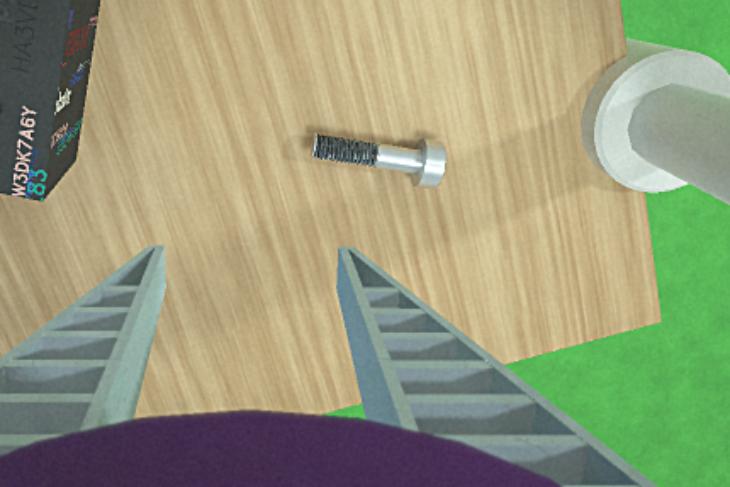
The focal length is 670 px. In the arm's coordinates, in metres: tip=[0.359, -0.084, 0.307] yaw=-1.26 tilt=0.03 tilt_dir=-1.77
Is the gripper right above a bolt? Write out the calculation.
Bolt: pixel (387, 156)
Spot straight below the gripper: (243, 70)
Gap right in the image: about 0.088 m
Gap up in the image: about -0.047 m
Image right, in the arm's axes = (cos(yaw), sin(yaw)) = (cos(-1.26), sin(-1.26)) = (0.306, -0.952)
Image up, in the arm's axes = (-sin(yaw), cos(yaw)) = (0.952, 0.306)
Move = gap right * image right + gap up * image up = 0.088 * (0.306, -0.952) + (-0.047) * (0.952, 0.306) = (-0.018, -0.098) m
Target = tip + move = (0.359, -0.084) + (-0.018, -0.098) = (0.341, -0.182) m
Length of the move = sqrt((-0.018)^2 + (-0.098)^2) = 0.100 m
Lined up (within 0.02 m)? 0.100 >= 0.02, so no
